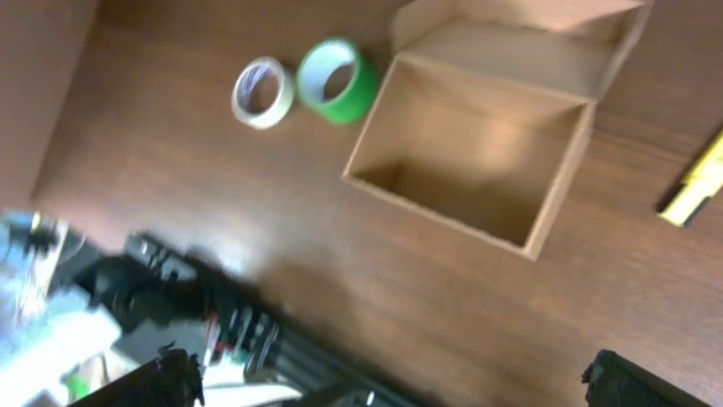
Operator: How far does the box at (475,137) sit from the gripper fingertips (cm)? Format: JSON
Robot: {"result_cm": 40.0}
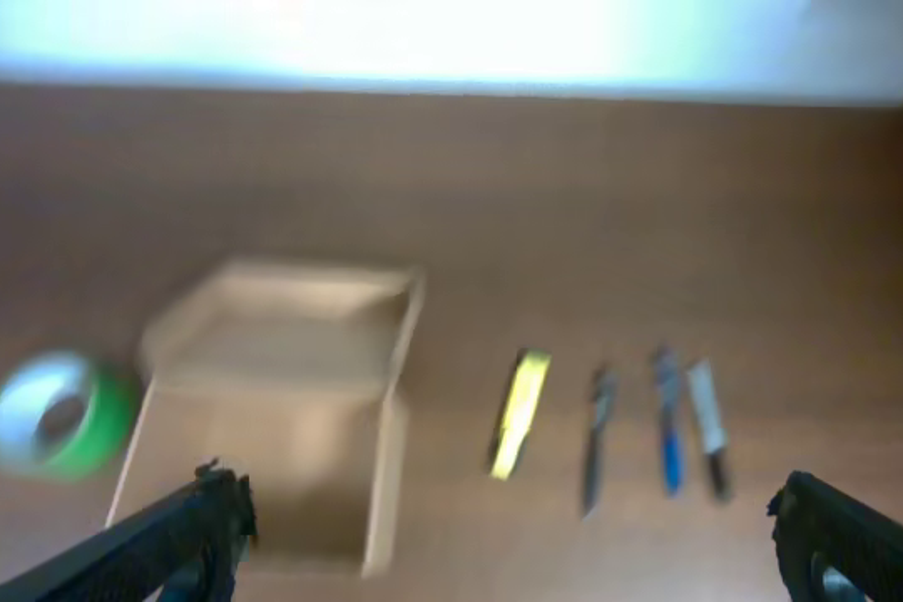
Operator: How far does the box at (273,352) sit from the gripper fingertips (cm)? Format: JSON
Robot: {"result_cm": 44.0}
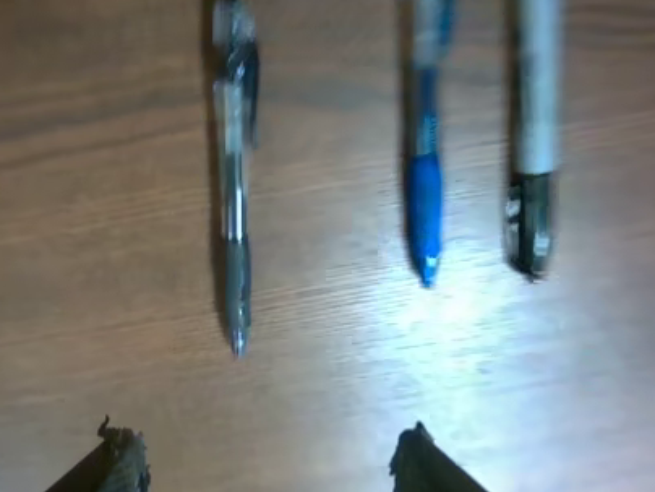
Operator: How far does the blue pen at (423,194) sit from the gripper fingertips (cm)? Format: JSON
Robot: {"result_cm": 13.3}
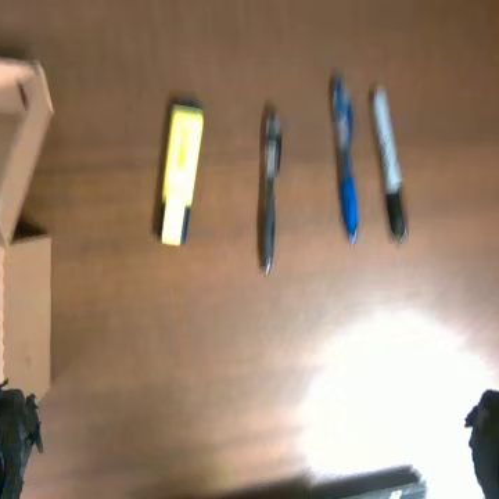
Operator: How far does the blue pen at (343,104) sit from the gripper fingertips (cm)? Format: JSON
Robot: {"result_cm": 35.5}
